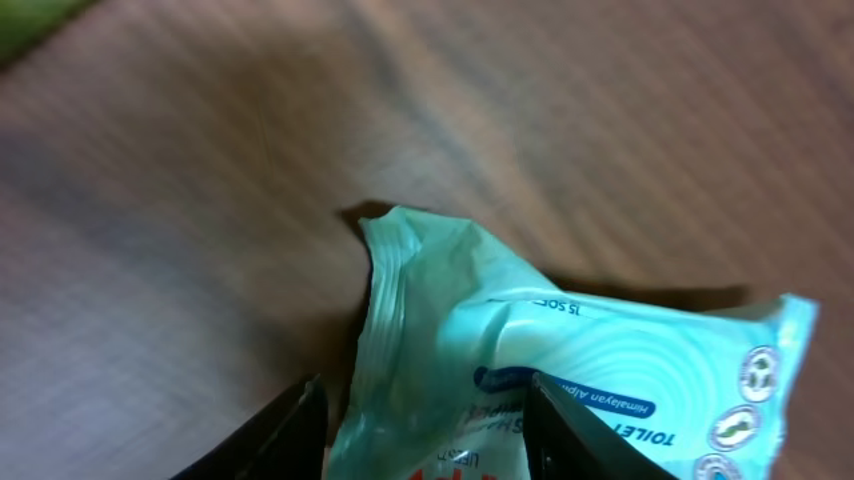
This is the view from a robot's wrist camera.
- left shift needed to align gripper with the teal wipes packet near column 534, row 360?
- No.
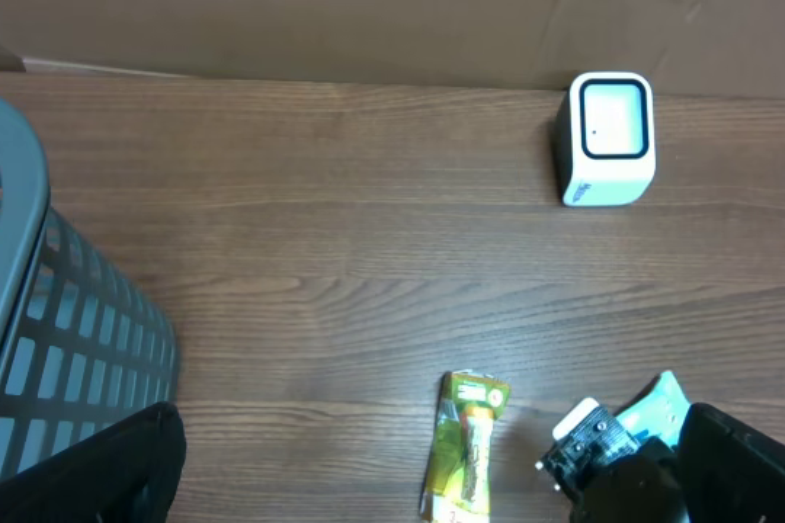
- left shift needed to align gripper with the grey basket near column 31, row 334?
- Yes.
